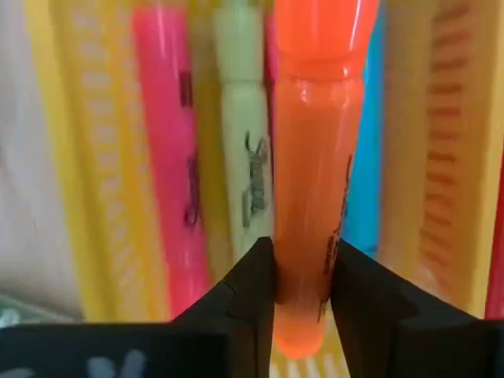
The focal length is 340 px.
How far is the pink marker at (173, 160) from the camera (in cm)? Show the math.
Real size ~ 1.5 cm
Endpoints: (151, 163), (196, 159)
Apparent size = sqrt((196 - 151)**2 + (163 - 159)**2) = 45 px
Distance from the camera = focal length * real size / apparent size = 340 * 1.5 / 45 = 11.3 cm
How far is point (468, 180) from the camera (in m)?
0.101
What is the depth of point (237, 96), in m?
0.116
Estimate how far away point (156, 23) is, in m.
0.107
